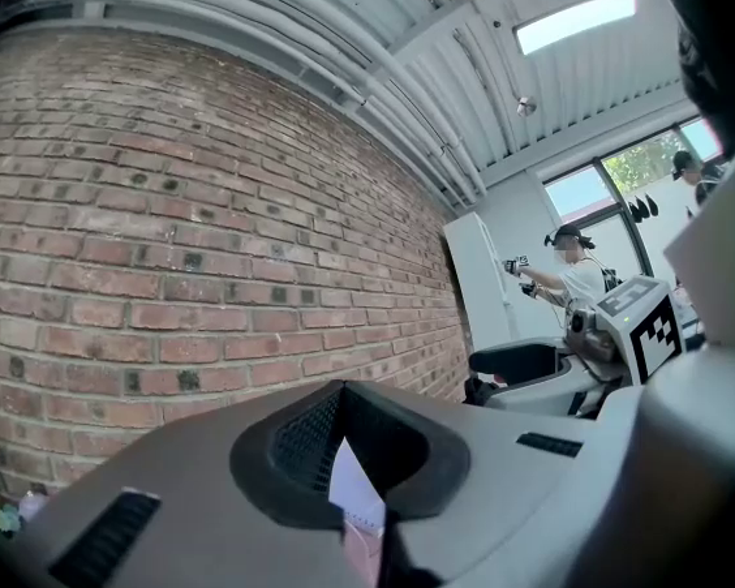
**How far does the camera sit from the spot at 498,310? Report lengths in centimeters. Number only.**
114.1

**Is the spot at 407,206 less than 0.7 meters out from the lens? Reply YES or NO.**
NO

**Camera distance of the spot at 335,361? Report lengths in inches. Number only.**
20.2

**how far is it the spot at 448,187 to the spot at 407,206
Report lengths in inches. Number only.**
40.1

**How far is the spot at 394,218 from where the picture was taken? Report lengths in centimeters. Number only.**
98.2

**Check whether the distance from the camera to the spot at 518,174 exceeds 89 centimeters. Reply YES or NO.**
YES

